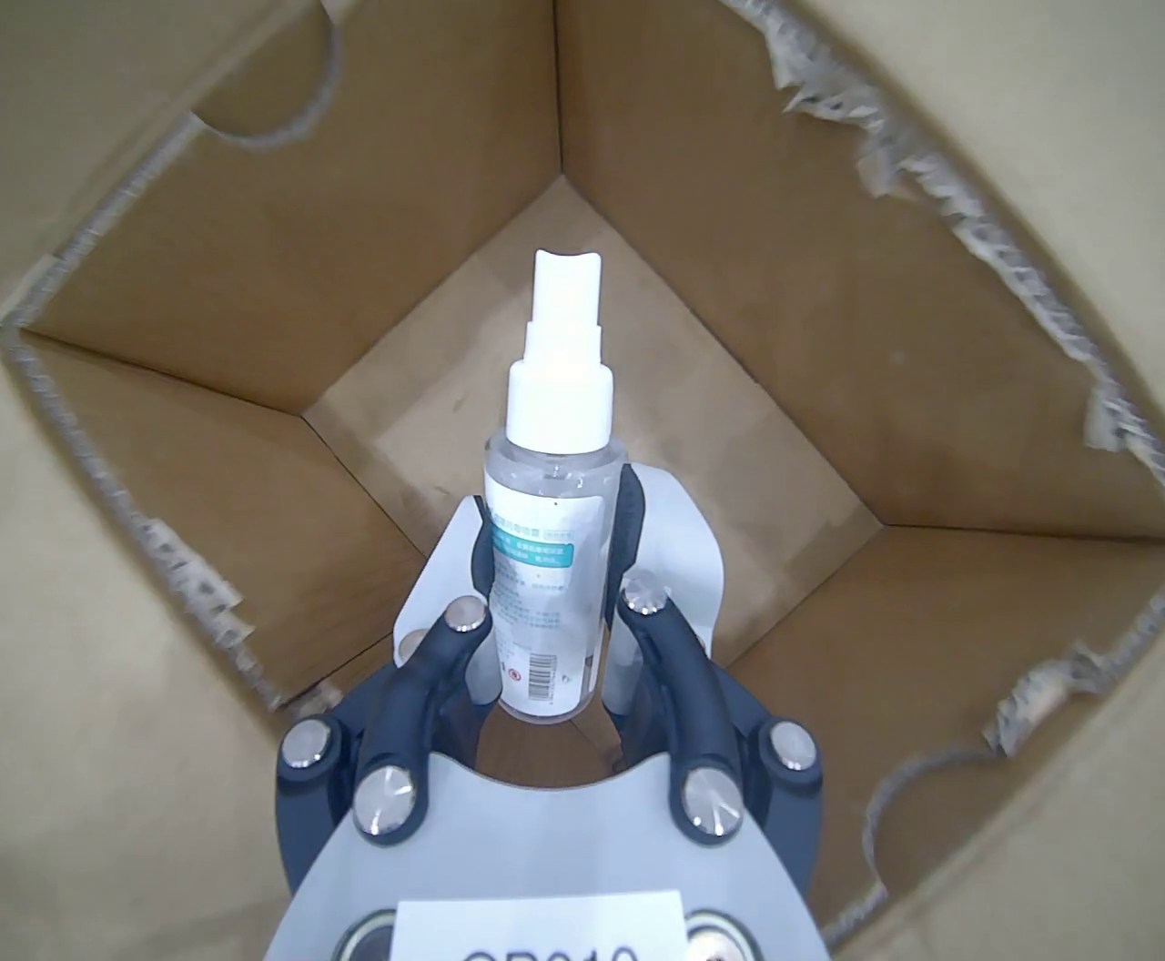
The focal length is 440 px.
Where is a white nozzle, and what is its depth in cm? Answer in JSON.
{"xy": [560, 405], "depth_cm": 10.3}
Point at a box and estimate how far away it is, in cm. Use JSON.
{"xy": [273, 345], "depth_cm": 21.2}
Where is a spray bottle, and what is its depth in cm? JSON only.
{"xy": [556, 461], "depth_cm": 10.7}
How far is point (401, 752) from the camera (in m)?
0.07
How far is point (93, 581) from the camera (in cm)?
11.0
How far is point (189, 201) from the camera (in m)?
0.13
